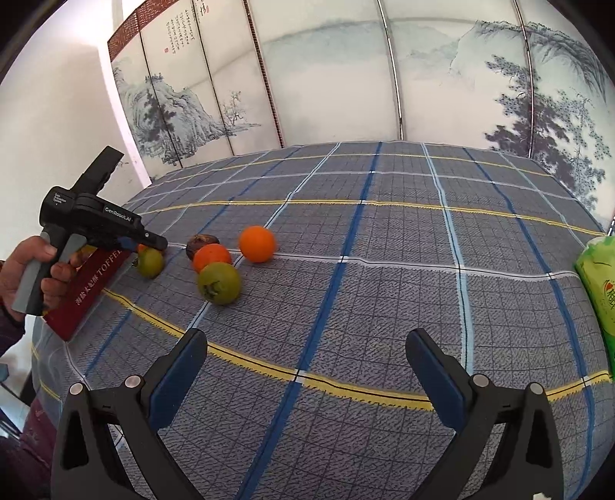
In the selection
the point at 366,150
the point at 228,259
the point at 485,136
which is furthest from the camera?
the point at 485,136

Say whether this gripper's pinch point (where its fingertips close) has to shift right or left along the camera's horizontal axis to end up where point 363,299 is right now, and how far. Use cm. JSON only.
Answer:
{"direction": "right", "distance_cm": 4.1}

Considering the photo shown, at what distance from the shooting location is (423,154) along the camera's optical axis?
1.297 ft

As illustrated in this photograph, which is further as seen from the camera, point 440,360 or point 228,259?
point 228,259

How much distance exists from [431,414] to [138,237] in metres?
0.312

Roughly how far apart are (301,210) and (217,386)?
220 millimetres

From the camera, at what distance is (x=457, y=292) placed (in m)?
0.151

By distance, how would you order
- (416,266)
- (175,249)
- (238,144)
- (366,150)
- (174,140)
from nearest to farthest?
(416,266) → (175,249) → (366,150) → (238,144) → (174,140)

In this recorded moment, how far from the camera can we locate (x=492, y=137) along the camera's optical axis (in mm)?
509

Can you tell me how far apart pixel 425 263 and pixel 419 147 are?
1.280ft

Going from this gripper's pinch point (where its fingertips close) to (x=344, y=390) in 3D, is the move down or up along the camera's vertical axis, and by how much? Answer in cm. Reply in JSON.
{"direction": "down", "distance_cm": 3.7}

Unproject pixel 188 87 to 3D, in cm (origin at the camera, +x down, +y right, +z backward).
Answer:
(-103.2, -70.0, -98.2)

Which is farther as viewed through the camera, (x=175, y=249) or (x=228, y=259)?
(x=175, y=249)

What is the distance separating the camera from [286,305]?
178 millimetres

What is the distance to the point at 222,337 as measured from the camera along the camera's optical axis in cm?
16.5

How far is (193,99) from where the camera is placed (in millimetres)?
1037

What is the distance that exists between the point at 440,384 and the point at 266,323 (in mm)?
127

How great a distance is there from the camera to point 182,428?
0.360ft

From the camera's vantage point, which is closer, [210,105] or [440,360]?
[440,360]

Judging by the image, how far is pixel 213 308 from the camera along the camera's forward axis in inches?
7.46

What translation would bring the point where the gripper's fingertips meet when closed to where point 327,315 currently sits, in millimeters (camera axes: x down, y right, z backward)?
(1, 14, -34)

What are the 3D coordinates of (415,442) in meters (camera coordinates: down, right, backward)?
(0.093, 0.056, -0.086)

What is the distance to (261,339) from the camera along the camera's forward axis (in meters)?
0.157

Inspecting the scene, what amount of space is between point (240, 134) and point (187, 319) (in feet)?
3.828

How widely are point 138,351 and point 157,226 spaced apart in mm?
283

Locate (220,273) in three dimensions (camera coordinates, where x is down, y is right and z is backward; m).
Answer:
(0.009, -0.067, -0.175)

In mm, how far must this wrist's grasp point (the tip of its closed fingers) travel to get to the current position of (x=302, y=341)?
28
